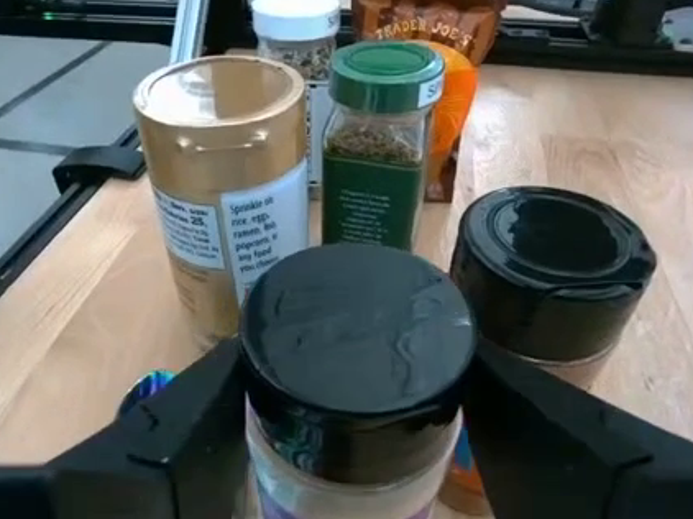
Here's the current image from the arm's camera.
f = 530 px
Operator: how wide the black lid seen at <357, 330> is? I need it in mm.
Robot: 38 millimetres
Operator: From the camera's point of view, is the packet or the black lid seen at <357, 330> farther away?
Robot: the packet
